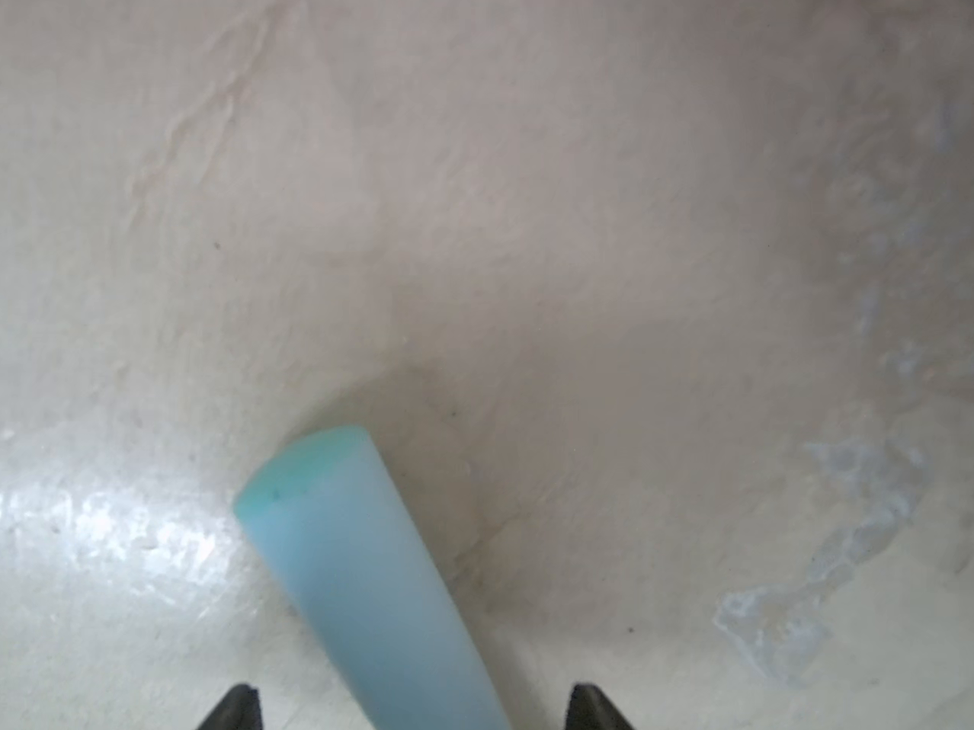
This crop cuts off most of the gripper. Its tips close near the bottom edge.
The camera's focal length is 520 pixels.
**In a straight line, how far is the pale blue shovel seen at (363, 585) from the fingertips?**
30 mm.

